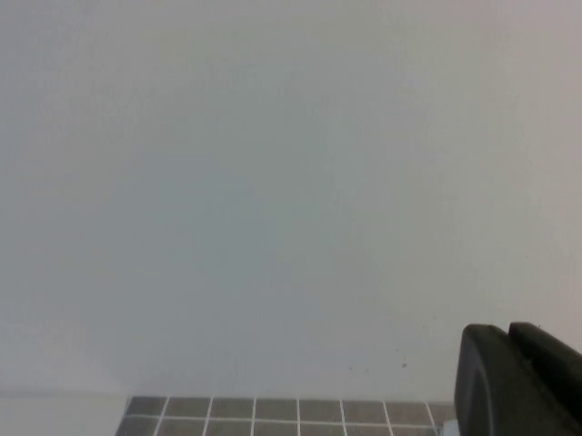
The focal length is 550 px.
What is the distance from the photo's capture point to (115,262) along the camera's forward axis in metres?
0.583

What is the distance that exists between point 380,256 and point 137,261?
0.258m

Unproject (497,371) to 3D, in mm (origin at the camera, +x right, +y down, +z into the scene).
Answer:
(34, 24, 89)

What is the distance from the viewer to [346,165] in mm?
554

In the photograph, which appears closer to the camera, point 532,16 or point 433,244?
point 532,16

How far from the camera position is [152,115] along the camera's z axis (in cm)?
53.4

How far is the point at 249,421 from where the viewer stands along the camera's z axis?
0.591m

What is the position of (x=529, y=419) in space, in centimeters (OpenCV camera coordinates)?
(3.3, 2.6, 7.5)

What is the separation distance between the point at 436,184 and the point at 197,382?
0.345 m

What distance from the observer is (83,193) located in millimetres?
557

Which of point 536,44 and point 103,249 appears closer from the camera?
point 536,44

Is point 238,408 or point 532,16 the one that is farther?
point 238,408

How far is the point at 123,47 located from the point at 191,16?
0.070 m

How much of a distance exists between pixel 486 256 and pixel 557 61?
205mm

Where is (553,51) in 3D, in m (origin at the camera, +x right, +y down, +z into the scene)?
(0.252, -0.166, 0.526)

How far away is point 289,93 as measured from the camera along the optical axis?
529 millimetres

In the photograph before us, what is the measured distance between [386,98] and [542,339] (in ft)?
1.503

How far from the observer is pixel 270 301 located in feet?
1.963

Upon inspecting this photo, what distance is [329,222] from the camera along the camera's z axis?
1.876 feet

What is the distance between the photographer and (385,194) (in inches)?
22.22

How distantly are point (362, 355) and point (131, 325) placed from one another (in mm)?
260
